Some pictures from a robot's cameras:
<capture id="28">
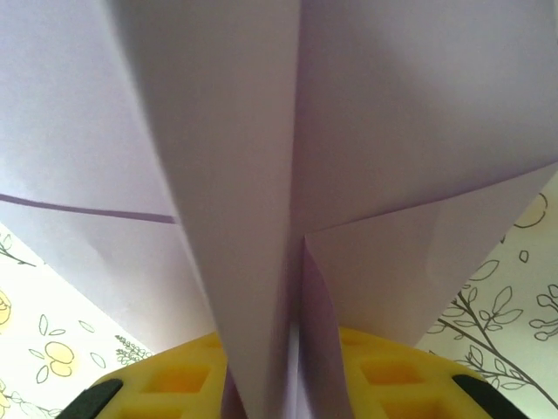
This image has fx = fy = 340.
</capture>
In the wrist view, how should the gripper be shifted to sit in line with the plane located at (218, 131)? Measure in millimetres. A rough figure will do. Left 14 mm; up 57 mm.
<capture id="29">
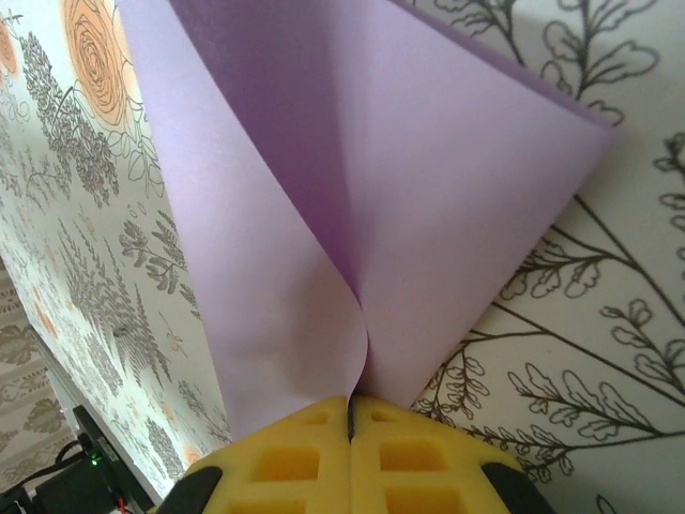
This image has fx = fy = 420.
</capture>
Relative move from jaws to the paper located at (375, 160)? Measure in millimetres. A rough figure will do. Right 3 mm; up 58 mm; back 6 mm.
